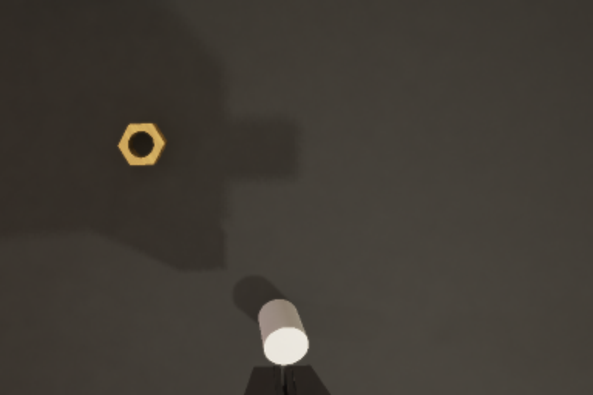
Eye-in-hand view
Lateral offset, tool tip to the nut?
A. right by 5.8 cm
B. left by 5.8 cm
B
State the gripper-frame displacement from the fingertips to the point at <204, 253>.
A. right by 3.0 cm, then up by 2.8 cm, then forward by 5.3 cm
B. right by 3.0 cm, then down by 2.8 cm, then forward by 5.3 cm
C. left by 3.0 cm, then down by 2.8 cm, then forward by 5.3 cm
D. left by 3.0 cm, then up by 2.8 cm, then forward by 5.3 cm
D
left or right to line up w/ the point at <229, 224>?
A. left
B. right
A
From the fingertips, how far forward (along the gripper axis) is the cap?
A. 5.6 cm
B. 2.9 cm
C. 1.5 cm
B
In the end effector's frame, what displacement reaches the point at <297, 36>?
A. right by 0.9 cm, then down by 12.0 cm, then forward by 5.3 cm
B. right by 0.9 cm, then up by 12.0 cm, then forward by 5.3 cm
B
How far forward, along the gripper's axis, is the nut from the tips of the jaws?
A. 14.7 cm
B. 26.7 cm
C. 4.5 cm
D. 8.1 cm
C
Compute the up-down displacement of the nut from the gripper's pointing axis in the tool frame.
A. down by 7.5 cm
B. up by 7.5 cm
B
